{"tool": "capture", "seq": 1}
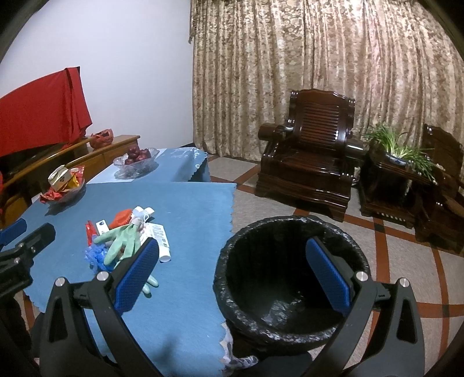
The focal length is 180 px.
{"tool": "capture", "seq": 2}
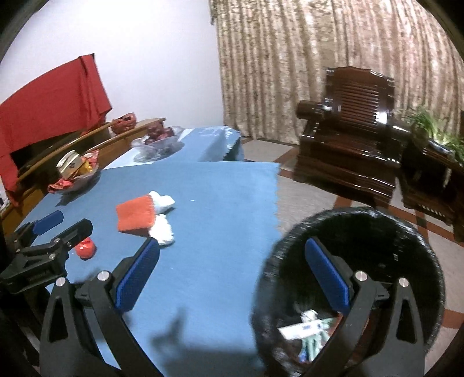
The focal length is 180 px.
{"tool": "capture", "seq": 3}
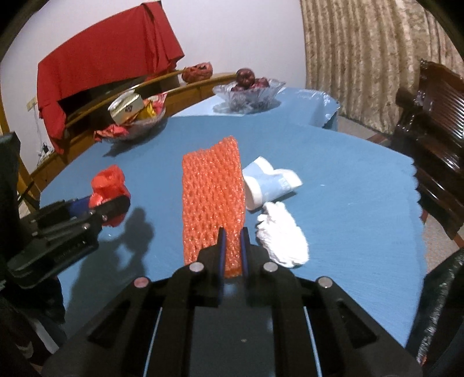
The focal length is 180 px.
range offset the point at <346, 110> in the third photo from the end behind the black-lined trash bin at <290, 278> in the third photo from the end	86.5 cm
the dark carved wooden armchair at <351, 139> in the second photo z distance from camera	117.0 cm
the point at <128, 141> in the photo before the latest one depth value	128.4 cm
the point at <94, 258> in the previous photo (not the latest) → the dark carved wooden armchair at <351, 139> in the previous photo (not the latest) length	165.1 cm
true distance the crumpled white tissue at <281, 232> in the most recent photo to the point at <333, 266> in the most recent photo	7.6 cm
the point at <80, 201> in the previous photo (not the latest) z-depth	50.4 cm
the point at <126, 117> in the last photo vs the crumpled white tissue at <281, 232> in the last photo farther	the point at <126, 117> in the last photo
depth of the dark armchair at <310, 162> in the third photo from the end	134.7 cm
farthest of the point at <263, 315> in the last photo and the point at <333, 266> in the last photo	the point at <333, 266> in the last photo
